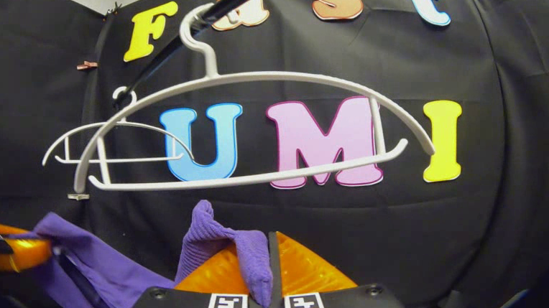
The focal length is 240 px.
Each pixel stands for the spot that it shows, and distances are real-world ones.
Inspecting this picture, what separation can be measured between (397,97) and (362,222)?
0.46m

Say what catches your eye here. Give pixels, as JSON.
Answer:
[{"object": "bare white hanger", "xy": [247, 129]}]

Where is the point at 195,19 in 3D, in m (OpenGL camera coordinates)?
(-0.076, 0.147, -0.179)

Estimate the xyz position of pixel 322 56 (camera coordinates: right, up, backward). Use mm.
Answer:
(160, 356, -677)

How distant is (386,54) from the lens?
0.64m

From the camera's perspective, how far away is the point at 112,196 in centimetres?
82.4

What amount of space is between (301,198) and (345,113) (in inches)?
12.79

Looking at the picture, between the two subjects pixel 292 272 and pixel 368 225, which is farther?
pixel 368 225

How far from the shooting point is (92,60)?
78.6 centimetres

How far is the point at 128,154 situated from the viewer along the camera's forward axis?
81.3 cm

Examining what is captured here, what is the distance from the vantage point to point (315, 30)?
67.4 centimetres

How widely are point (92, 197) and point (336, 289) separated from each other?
115.1 centimetres

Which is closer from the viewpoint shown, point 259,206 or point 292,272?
point 292,272

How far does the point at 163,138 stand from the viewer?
2.566ft

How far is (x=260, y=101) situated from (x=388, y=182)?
1.647ft

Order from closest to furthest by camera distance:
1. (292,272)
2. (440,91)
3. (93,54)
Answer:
(292,272), (440,91), (93,54)

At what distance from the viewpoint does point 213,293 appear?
0.08 m

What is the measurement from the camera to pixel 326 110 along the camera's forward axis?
682 millimetres
